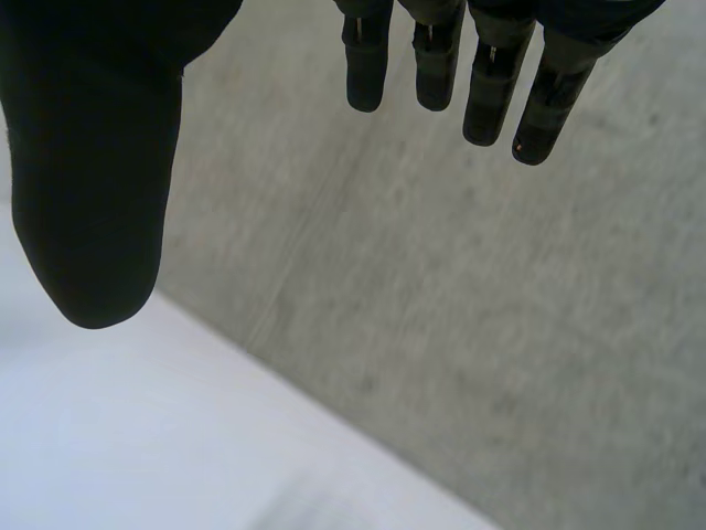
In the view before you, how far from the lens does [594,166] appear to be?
0.59 meters

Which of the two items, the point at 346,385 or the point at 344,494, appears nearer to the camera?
the point at 344,494

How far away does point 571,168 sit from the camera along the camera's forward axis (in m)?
0.60

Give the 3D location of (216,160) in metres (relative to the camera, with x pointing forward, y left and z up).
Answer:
(0.758, 0.231, 0.176)

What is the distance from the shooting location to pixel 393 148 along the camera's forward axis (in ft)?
2.19

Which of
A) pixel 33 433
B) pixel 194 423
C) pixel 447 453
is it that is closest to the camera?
pixel 33 433

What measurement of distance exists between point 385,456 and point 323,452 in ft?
0.39

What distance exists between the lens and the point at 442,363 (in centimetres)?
64.6

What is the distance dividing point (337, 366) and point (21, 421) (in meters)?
0.41

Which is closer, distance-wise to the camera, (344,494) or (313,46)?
(344,494)

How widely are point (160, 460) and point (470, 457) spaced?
430 mm

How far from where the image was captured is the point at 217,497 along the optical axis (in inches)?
16.34

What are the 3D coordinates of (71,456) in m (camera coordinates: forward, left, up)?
(0.375, 0.242, -0.170)

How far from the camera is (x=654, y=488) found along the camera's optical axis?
1.860 feet

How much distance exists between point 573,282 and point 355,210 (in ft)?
1.08

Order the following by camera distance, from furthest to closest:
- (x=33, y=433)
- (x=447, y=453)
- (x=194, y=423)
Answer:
(x=447, y=453), (x=194, y=423), (x=33, y=433)

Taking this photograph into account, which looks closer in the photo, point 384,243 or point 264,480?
point 264,480

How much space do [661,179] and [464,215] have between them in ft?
0.84

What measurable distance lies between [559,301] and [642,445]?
214mm

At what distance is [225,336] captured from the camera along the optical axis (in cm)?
74.8

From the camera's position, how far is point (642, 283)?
57.3cm

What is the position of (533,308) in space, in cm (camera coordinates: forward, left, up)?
(61.1, -26.0, -6.6)

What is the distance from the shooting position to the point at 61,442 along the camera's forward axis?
38.3 cm
